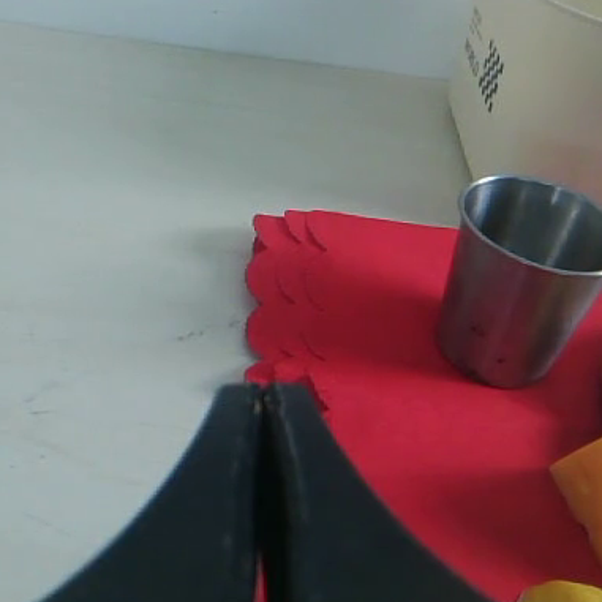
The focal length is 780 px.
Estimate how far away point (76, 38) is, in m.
0.646
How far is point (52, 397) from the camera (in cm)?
33.1
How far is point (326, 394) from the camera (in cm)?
34.0
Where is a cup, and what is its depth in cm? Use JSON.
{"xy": [530, 275], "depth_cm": 31.7}
